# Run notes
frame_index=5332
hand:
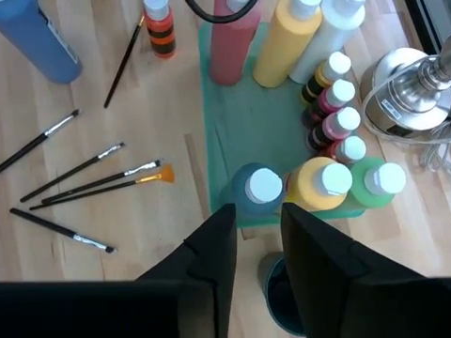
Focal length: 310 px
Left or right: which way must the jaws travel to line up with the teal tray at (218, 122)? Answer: To grasp the teal tray at (218, 122), the jaws have to slide left.
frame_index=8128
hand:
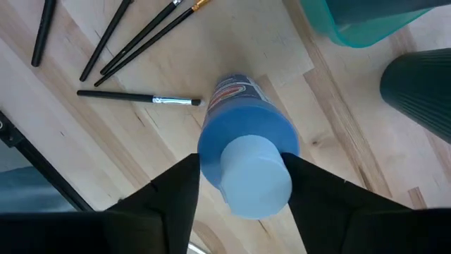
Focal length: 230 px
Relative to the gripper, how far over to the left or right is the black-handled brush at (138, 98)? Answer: The sideways correction needed to align the end effector with the black-handled brush at (138, 98) is 0.101 meters left.
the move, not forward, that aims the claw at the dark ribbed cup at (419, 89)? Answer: Pointing the fingers straight at the dark ribbed cup at (419, 89) calls for a shift of 0.136 meters right and 0.021 meters up.
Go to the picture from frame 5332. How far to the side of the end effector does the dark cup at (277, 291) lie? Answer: The left-right offset of the dark cup at (277, 291) with respect to the end effector is 0.038 meters right.
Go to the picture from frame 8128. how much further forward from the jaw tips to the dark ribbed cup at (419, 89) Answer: Ignoring sideways offset, the dark ribbed cup at (419, 89) is ahead of the fingertips along the gripper's pointing direction by 0.073 meters.
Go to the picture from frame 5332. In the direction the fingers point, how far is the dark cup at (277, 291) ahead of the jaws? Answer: The forward distance from the fingertips along the tool axis to the dark cup at (277, 291) is 0.188 meters.
